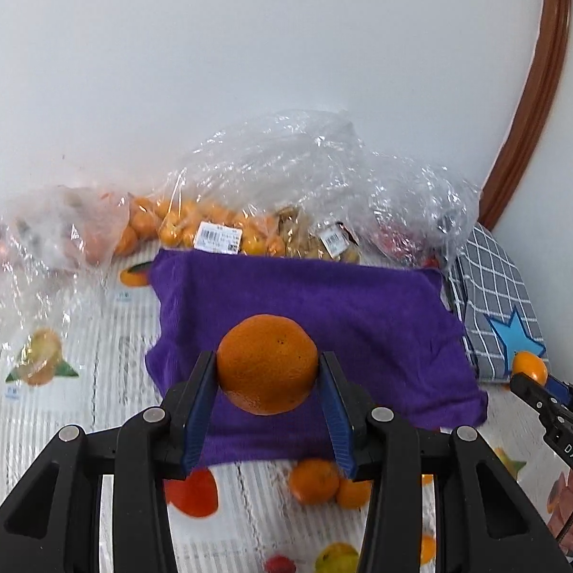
Q1. With the bigger orange at pixel 267,356 as the goal, is the required motion of the purple towel at pixel 392,335 to the left or to the right in the image?
A1. left

Q2. Quick check: is the bigger orange at pixel 267,356 less than 0.076 m wide? Answer yes or no.
A2. Yes.

Q3. What horizontal direction, left or right, takes the bigger orange at pixel 267,356 to the blue star in this picture?
A3. right

